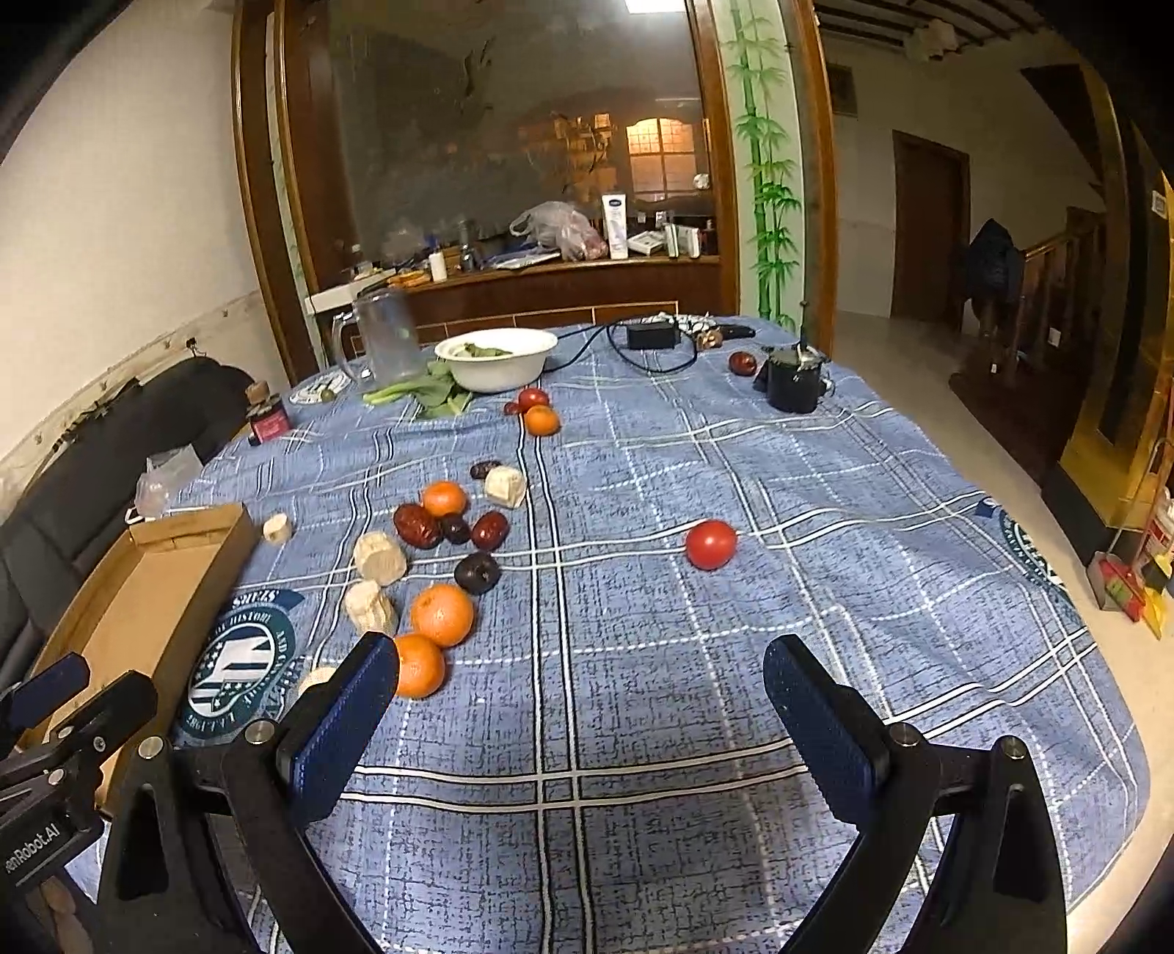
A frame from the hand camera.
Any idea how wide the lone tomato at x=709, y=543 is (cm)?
3.3 cm

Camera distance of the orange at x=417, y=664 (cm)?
20.4 cm

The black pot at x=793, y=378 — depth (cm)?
40.2 cm

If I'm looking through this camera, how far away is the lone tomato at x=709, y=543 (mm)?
257 mm

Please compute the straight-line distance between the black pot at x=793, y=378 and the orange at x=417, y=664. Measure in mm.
410 mm

